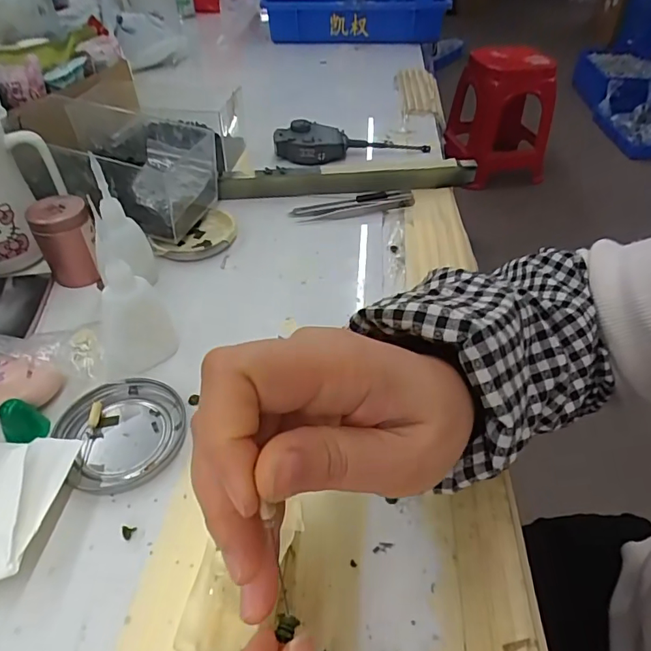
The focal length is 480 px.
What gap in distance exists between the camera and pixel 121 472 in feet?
0.938

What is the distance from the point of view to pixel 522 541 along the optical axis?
25.7cm

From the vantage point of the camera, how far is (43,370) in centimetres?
31.2

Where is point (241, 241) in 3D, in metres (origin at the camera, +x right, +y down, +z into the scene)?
(-0.080, -0.079, 0.457)

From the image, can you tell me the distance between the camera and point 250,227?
473 mm

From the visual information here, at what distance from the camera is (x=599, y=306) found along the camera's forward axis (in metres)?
0.300

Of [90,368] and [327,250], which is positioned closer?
[90,368]

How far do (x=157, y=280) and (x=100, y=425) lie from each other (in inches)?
6.12

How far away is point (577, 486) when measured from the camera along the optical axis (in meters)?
0.508

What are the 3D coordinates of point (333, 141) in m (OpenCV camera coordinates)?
(0.010, -0.220, 0.575)

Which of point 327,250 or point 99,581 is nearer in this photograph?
point 99,581

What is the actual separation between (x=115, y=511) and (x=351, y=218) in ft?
1.112

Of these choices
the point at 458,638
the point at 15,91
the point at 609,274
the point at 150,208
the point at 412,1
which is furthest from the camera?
the point at 412,1

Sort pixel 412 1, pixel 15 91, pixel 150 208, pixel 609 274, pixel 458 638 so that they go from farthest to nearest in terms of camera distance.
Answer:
pixel 412 1 > pixel 15 91 > pixel 150 208 > pixel 609 274 > pixel 458 638

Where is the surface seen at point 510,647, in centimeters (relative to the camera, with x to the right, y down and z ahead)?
(8.6, 14.9, 22.3)

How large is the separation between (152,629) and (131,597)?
0.063 ft

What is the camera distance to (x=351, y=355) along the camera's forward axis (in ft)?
0.501

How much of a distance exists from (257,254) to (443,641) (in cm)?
32.9

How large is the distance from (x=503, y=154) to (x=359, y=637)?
2.186m

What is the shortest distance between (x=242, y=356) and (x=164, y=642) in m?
0.173

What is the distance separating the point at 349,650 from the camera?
224 mm

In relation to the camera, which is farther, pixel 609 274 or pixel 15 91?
pixel 15 91

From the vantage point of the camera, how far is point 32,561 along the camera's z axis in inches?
9.33
